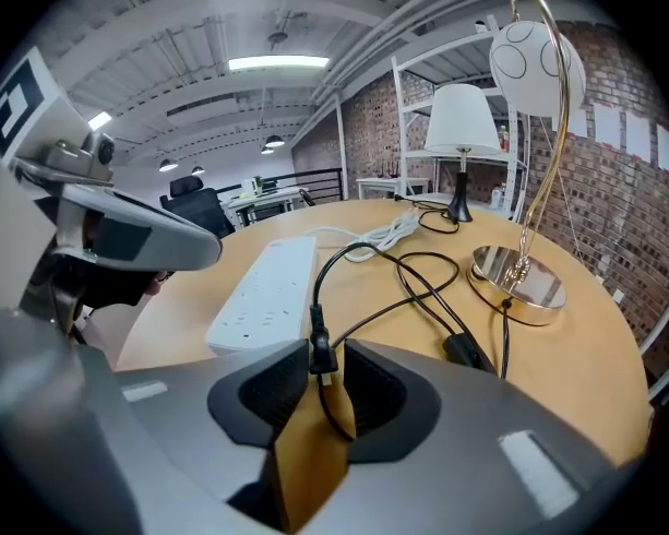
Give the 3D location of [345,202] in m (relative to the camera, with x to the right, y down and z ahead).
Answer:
(0.049, -0.285, 0.691)

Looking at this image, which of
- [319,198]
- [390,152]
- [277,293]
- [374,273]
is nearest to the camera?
[277,293]

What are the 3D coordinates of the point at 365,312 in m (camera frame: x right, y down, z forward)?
(0.032, 0.047, 0.168)

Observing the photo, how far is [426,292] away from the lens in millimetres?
183

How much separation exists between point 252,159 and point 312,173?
3.265 metres

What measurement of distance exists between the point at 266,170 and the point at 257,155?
64.2 centimetres

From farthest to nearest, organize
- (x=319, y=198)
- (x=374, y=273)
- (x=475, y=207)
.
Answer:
(x=319, y=198)
(x=475, y=207)
(x=374, y=273)

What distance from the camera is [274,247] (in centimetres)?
26.8

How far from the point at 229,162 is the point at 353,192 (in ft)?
14.189

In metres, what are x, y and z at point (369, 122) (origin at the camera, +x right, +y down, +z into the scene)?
(0.592, -2.356, 2.131)

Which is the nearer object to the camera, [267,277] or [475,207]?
[267,277]

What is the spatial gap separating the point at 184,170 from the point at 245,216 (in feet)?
17.218

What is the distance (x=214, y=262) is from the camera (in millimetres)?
99

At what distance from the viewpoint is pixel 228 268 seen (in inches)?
11.03

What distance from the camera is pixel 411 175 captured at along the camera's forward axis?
6.332ft

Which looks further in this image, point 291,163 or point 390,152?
point 291,163

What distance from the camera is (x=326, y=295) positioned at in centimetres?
19.6

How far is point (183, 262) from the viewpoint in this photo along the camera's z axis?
0.077 m

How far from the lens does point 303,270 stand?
0.197 meters

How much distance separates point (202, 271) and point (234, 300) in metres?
0.206

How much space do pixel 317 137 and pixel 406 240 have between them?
482.0 cm

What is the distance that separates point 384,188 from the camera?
5.853 feet

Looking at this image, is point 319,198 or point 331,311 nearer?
point 331,311
